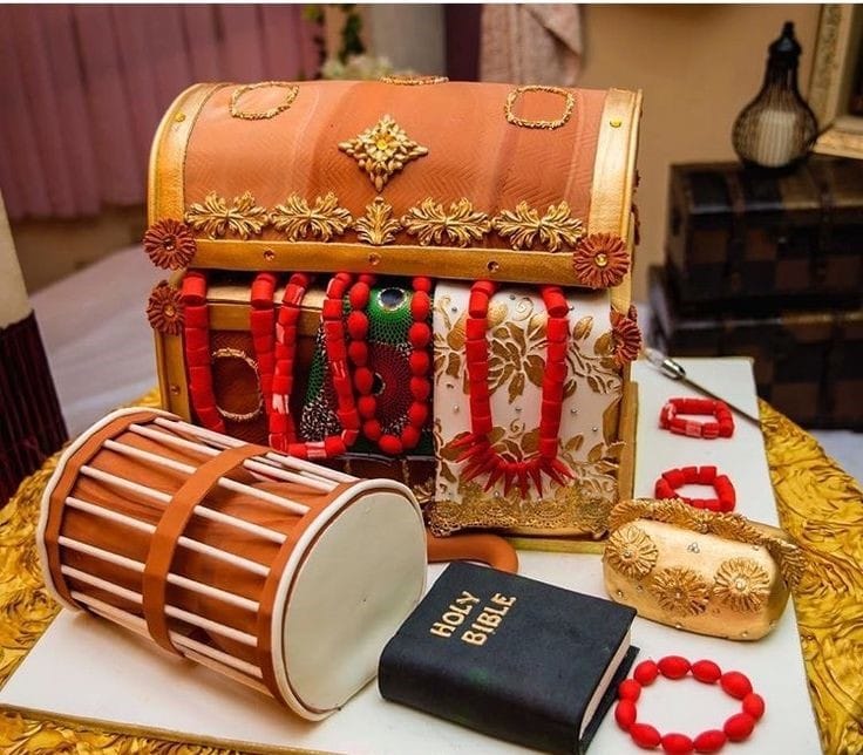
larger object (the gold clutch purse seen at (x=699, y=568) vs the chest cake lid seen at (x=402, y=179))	chest cake lid
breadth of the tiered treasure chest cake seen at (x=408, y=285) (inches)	14.1
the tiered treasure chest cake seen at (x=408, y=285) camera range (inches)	41.8
